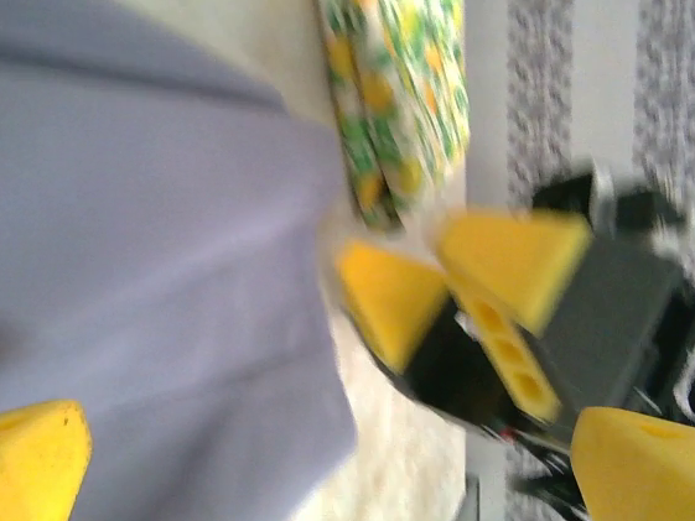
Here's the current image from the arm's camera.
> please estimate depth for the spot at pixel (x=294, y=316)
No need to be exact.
0.24 m
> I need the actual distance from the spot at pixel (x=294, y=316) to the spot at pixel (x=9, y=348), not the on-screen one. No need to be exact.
0.14 m
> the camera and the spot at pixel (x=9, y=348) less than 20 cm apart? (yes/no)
Yes
